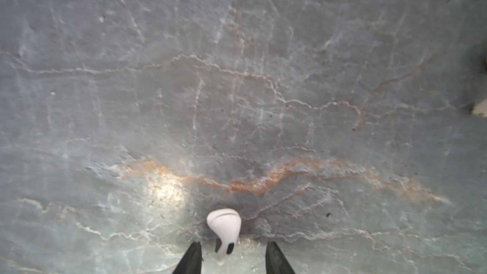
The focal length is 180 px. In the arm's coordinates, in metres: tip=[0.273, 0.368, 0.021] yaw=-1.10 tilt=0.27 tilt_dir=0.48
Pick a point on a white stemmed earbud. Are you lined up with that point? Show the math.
White stemmed earbud: pixel (224, 220)
Where the gripper would land: (231, 244)
Offset right in the image ≈ -0.004 m
Offset up in the image ≈ 0.014 m
Image right, in the arm's axes = (cos(yaw), sin(yaw)) = (cos(-1.10), sin(-1.10)) = (0.454, -0.891)
Image up, in the arm's axes = (-sin(yaw), cos(yaw)) = (0.891, 0.454)
Move = offset right * image right + offset up * image up = -0.004 * (0.454, -0.891) + 0.014 * (0.891, 0.454) = (0.011, 0.010) m
New position = tip + move = (0.273, 0.368) + (0.011, 0.010) = (0.284, 0.378) m
Length of the move = sqrt(0.011^2 + 0.010^2) = 0.015 m
Lined up (within 0.02 m)? 0.015 < 0.02, so yes
